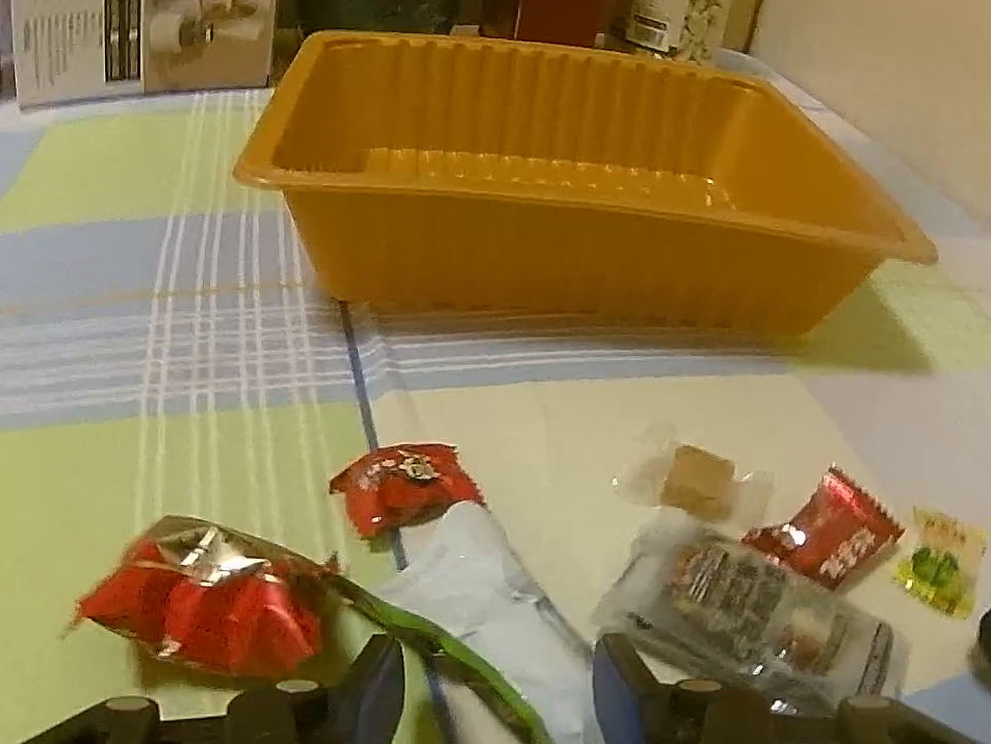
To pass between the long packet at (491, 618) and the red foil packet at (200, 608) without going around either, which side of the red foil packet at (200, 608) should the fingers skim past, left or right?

right

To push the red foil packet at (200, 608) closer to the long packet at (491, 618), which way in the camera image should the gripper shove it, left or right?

right

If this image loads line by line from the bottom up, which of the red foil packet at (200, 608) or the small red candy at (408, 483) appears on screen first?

the red foil packet

